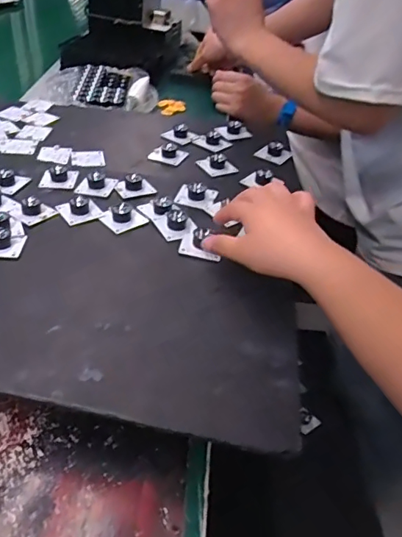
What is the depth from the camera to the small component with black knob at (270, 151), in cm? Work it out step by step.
Edge pixels: (254, 154), (291, 156)
Real span across the view ≈ 5.4 cm
Span in the image = √((291 − 254)² + (156 − 154)²) = 37 px
Focal length ≈ 490 px
Distance from the camera = focal length × real span / span in the image = 490 × 5.4 / 37 = 71.5 cm
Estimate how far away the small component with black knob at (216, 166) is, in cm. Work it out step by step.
Edge pixels: (195, 162), (238, 171)
Real span across the view ≈ 5.9 cm
Span in the image = √((238 − 195)² + (171 − 162)²) = 44 px
Distance from the camera = focal length × real span / span in the image = 490 × 5.9 / 44 = 65.7 cm
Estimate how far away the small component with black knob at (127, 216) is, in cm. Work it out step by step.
Edge pixels: (98, 218), (149, 221)
Real span across the view ≈ 5.5 cm
Span in the image = √((149 − 98)² + (221 − 218)²) = 51 px
Distance from the camera = focal length × real span / span in the image = 490 × 5.5 / 51 = 52.8 cm
